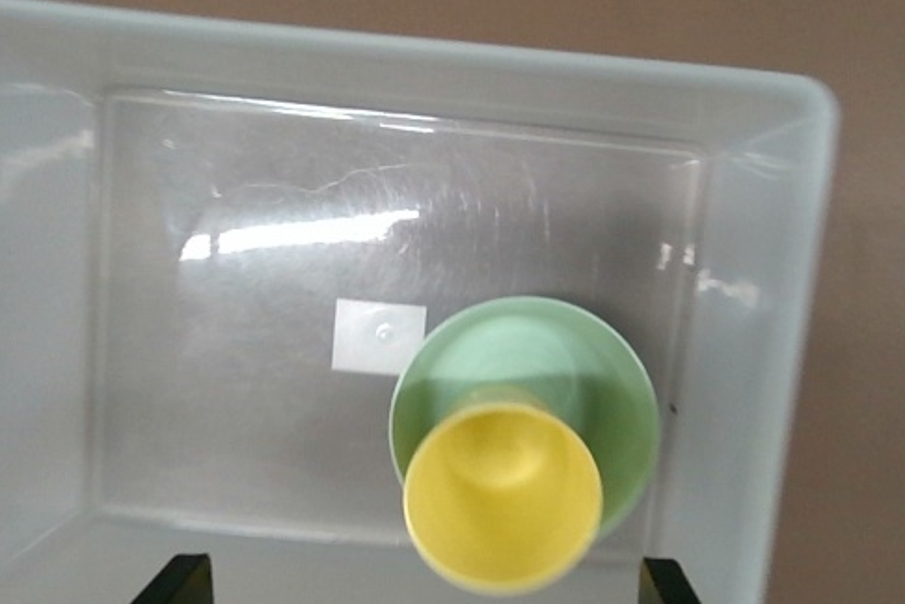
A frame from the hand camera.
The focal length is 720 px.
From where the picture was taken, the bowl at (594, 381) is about 14.2 inches away.
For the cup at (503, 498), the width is 3.1 inches.
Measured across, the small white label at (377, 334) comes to 1.7 inches.
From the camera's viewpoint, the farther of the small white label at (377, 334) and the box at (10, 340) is the small white label.
